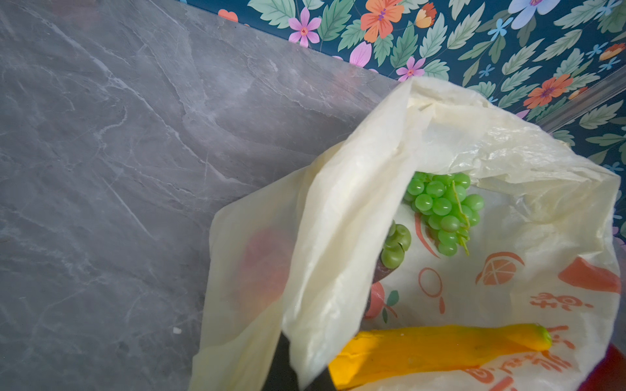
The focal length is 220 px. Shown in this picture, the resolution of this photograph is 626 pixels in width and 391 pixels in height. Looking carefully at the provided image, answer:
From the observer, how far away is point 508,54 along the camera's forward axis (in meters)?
0.46

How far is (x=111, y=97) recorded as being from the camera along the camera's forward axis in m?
0.21

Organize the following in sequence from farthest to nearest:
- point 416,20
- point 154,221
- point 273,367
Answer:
point 416,20 > point 154,221 > point 273,367

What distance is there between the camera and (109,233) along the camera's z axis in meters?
0.16

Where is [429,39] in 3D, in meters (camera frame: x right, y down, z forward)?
(0.247, -0.283, 0.419)

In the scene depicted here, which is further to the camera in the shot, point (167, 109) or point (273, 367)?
point (167, 109)

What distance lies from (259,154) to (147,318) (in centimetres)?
16.3

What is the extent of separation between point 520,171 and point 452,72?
0.37m

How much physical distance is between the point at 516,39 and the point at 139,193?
2.219 feet

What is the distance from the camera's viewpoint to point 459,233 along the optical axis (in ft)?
0.80

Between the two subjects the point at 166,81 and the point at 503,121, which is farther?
the point at 166,81

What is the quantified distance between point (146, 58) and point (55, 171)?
15.4 cm

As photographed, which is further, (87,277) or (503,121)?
(503,121)

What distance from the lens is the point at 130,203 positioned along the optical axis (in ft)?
0.58

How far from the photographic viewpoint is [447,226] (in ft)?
0.78

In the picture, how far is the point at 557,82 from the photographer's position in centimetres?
51.6

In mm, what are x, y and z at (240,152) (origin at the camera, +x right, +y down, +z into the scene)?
(-65, -45, 235)

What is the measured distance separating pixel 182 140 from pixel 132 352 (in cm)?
16.6

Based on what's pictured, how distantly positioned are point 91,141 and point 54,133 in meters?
0.03

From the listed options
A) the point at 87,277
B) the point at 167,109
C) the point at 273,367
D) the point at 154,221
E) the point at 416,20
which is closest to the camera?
the point at 273,367

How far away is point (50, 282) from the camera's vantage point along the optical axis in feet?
0.46

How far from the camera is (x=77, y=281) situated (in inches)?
5.73

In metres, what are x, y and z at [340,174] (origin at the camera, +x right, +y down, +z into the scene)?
(0.016, -0.008, 0.088)
